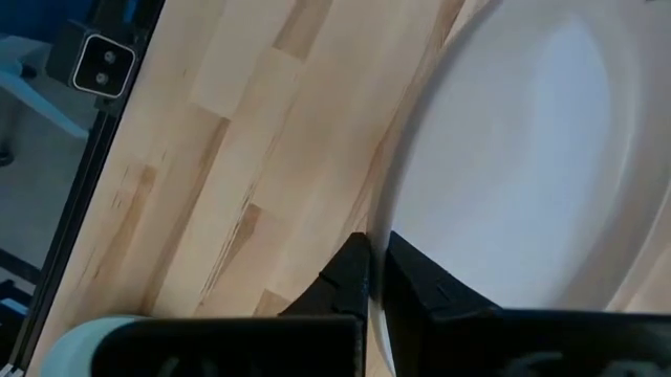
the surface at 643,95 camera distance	0.162 m
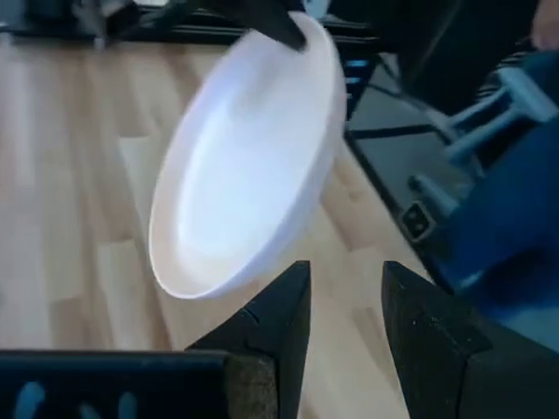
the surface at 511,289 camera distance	0.848 m
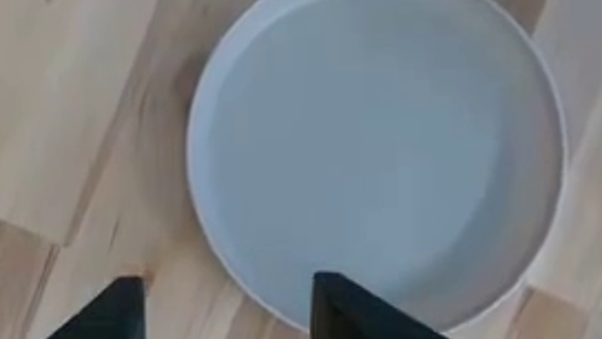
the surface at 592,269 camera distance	0.404 m
